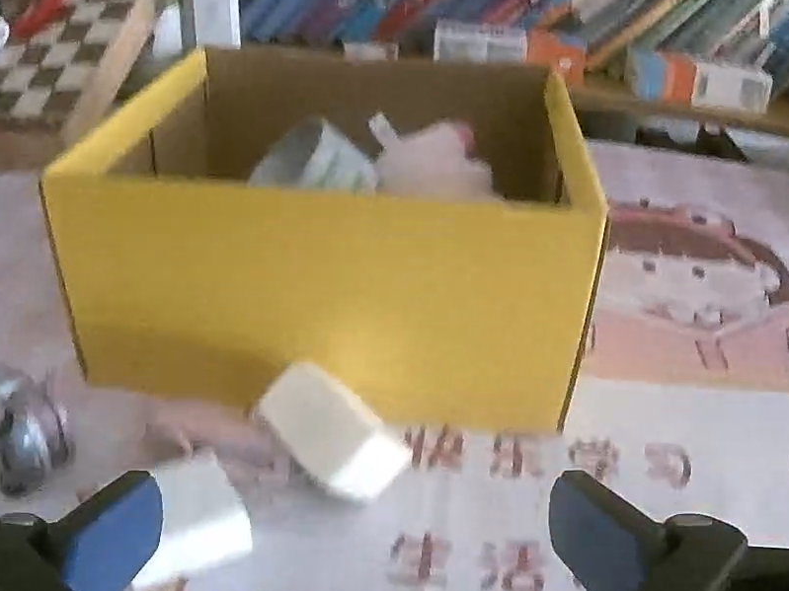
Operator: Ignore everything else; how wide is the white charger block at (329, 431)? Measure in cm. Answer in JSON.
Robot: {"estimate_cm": 3.4}
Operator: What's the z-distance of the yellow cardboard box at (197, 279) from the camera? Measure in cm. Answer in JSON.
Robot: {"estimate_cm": 31.2}
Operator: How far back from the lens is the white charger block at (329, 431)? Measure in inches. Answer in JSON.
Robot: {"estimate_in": 11.2}
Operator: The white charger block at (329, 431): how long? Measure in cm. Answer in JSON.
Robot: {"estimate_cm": 6.3}
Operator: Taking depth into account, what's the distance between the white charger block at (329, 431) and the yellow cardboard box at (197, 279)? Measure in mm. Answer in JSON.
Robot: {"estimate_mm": 87}
